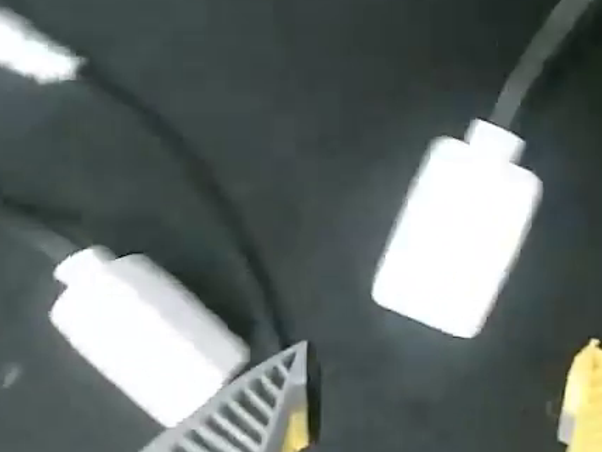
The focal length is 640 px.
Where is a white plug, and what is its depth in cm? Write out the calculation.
Location: (124, 313)
Endpoints: (100, 370), (179, 284)
Size in the image = sqrt((179 - 100)^2 + (370 - 284)^2) = 117 px
True size: about 3.3 cm
Depth = focal length * true size / size in the image = 640 * 3.3 / 117 = 18.1 cm
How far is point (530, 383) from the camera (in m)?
0.195
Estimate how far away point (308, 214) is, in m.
0.189
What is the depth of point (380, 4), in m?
0.174
